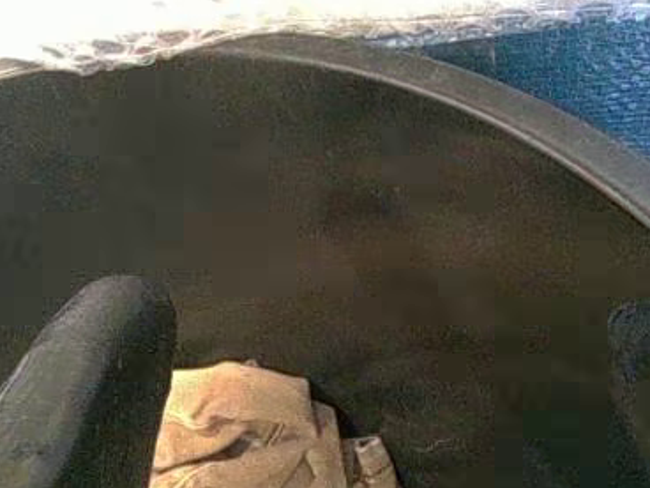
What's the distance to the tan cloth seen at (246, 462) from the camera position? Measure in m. 0.239 metres
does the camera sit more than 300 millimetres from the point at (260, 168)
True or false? false
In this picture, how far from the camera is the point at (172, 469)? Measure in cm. 23.7 centimetres
